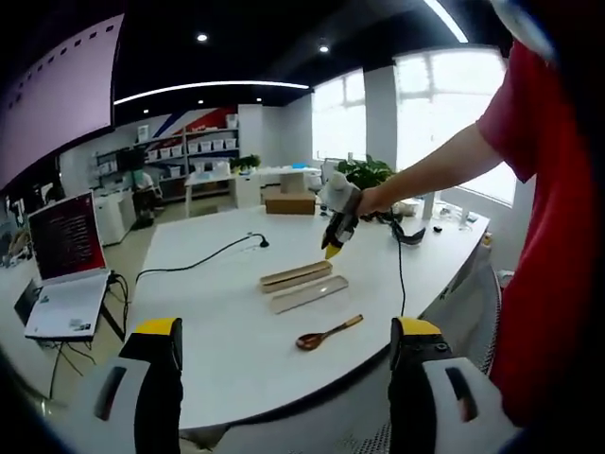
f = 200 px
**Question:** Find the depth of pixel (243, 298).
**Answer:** 20.7 inches

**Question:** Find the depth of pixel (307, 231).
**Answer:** 38.0 inches

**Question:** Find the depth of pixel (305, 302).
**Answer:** 20.1 inches

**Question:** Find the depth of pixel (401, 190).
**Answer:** 13.9 inches

